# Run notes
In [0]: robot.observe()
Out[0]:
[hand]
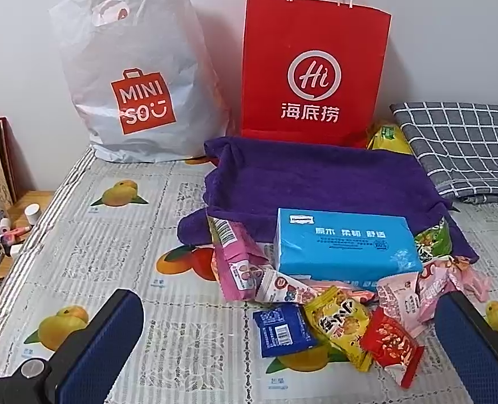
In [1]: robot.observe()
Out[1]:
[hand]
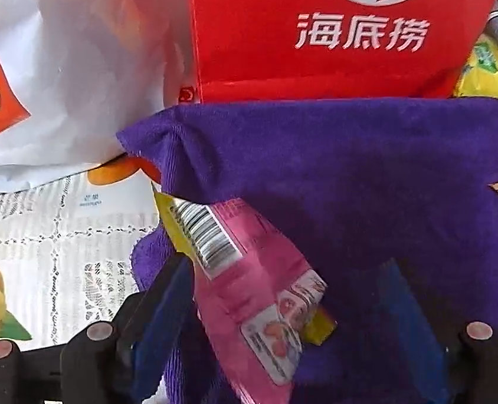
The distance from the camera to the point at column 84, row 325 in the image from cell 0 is 12.7 inches.
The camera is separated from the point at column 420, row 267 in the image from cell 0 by 13.1 inches.
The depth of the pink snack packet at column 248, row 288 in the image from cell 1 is 5.6 inches.
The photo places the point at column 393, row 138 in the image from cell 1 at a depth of 10.5 inches.
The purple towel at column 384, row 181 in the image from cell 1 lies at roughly 9.9 inches from the camera.
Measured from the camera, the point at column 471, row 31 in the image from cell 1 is 8.6 inches away.
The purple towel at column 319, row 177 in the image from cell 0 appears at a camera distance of 21.9 inches.
